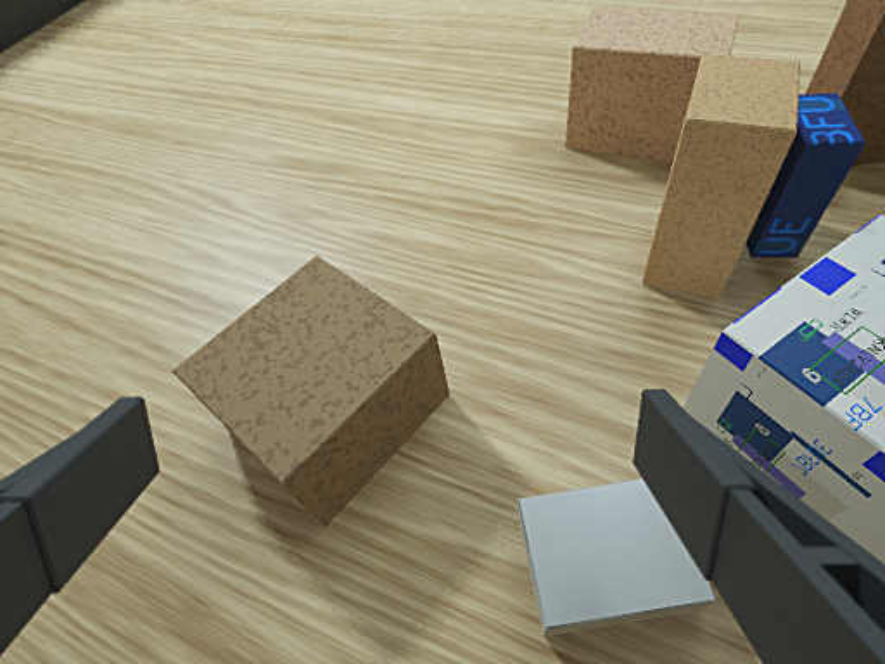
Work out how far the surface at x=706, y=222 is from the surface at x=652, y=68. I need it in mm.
116

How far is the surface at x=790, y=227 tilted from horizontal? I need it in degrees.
90

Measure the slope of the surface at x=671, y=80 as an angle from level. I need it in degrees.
90

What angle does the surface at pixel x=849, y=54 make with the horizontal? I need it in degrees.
90

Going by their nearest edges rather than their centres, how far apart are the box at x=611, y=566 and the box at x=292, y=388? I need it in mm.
60

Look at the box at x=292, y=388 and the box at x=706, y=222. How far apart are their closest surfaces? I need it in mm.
122

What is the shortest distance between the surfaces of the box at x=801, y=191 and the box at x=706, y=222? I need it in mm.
7

